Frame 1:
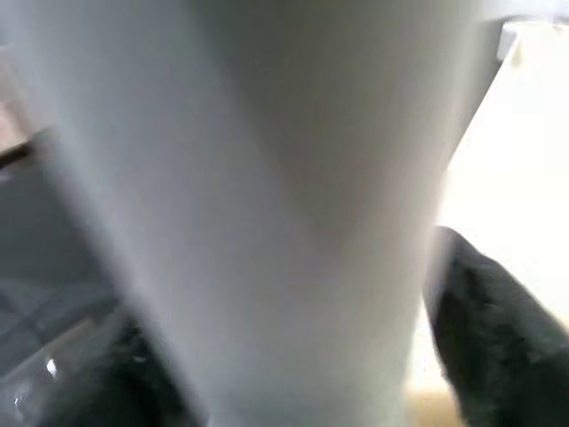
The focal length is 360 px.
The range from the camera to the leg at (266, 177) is 4.7 centimeters.
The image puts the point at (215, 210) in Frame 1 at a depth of 5.0 centimeters.
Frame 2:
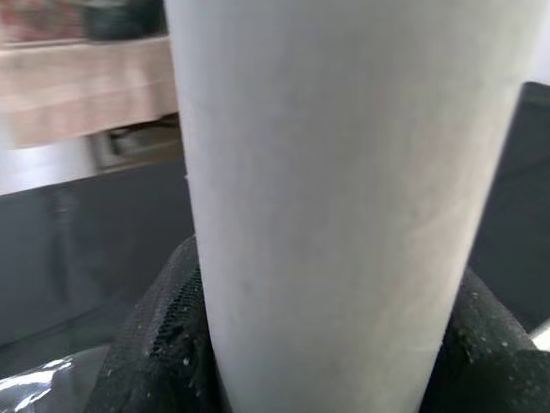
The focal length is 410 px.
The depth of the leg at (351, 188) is 5.2 centimeters.
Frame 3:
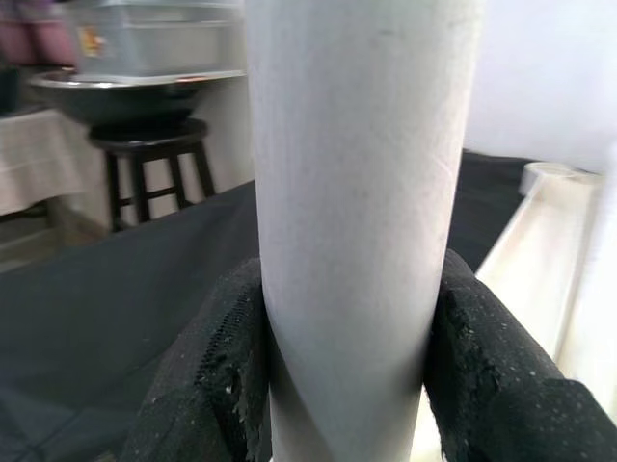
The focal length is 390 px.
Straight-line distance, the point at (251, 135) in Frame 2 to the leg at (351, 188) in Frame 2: 1.5 centimeters.
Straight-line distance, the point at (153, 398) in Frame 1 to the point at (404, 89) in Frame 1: 6.4 centimeters.
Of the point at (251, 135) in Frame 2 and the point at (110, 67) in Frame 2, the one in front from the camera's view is the point at (251, 135) in Frame 2.
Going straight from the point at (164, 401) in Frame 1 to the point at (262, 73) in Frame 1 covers 5.7 centimeters.
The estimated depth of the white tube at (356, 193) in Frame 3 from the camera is 5.7 centimeters.
